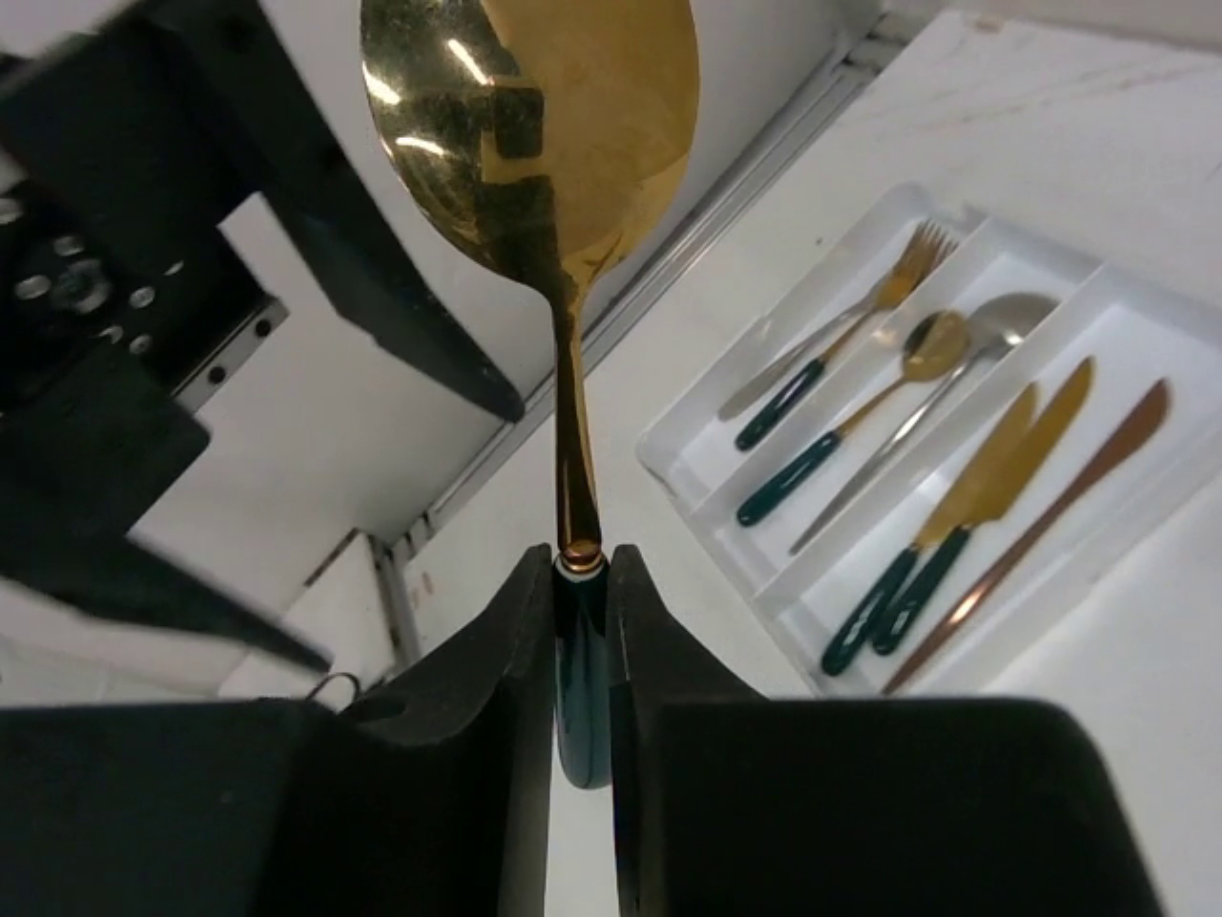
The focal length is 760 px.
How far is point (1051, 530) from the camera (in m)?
0.376
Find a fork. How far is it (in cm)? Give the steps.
Position in the image: (930, 247)
Edges: (735, 440), (943, 232)
Size in pixels = sqrt((943 - 735)**2 + (440 - 232)**2) = 294 px
Physical size ~ 19.4 cm
Depth = focal length * physical size / size in pixels = 760 * 19.4 / 294 = 50.1 cm
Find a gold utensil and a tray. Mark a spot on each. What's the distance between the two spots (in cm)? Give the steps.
Gold utensil: at (936, 344), depth ~ 45.3 cm
Tray: at (1148, 333), depth ~ 39.1 cm
Gap across the image ~ 8.6 cm
Depth gap = 45.3 - 39.1 = 6.2 cm
Straight-line distance = sqrt(gap across the image**2 + depth gap**2) = sqrt(8.6**2 + 6.2**2) = 10.6 cm
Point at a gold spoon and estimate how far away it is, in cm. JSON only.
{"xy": [537, 119], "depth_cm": 10.5}
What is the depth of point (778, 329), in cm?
54.1
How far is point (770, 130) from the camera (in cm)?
73.5
